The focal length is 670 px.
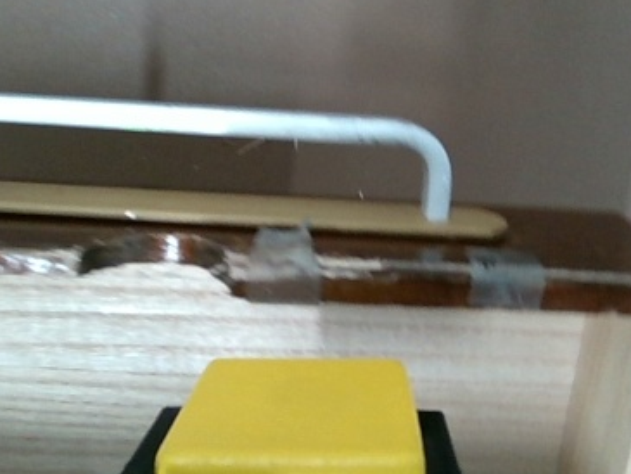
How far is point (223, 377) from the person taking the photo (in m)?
0.15

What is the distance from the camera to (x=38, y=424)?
0.28 metres

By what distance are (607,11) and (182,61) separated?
0.22 m

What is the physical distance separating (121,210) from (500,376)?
0.16 m

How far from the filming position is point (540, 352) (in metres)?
0.27

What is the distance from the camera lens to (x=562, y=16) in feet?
1.09

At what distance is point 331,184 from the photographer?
36.7cm

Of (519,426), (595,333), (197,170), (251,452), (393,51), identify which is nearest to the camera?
(251,452)

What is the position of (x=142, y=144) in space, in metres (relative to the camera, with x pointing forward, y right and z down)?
(0.362, -0.092, -0.050)

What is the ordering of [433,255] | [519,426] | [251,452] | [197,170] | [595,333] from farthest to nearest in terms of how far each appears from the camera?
1. [197,170]
2. [519,426]
3. [595,333]
4. [433,255]
5. [251,452]

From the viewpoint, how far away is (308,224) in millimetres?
215

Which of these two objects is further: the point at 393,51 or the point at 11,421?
the point at 393,51

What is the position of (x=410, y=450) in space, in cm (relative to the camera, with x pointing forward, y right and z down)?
(12.0, 1.7, 3.8)

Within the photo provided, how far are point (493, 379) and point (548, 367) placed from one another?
2.3 centimetres

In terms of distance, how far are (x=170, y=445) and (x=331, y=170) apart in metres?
0.26

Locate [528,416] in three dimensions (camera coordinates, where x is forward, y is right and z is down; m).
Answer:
(0.279, 0.089, 0.075)

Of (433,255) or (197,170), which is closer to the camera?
(433,255)

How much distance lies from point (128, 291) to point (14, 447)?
8.8 cm

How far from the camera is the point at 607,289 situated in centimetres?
19.5

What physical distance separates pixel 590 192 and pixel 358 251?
21.9 centimetres

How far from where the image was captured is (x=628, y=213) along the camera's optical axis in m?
0.37

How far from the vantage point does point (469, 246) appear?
21.1cm

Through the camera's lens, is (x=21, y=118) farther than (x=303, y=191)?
No
